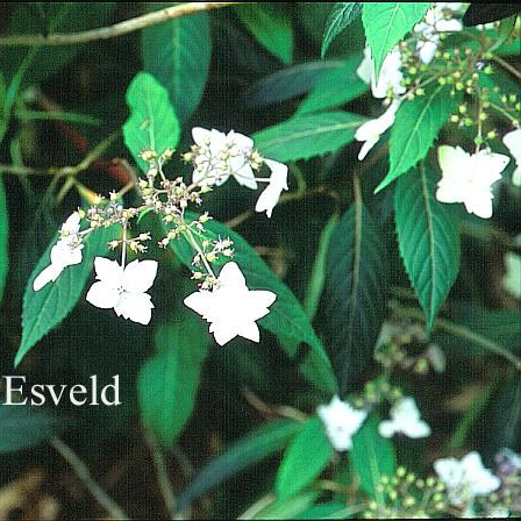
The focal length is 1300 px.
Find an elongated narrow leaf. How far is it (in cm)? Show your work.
Location: (352, 293)
Opposite edges: (345, 389), (357, 205)
Span in pixels = sqrt((357 - 345)**2 + (389 - 205)**2) = 184 px
True span ~ 7.1 cm
Distance = focal length * true span / span in pixels = 1300 * 7.1 / 184 = 50.2 cm
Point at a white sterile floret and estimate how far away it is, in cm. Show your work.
Location: (232, 306)
Opposite edges: (192, 293), (264, 315)
Span in pixels = sqrt((264 - 192)**2 + (315 - 293)**2) = 75 px
True span ~ 2.5 cm
Distance = focal length * true span / span in pixels = 1300 * 2.5 / 75 = 43.3 cm
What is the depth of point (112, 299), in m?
0.425
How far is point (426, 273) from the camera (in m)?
0.475
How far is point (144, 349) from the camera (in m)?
0.546
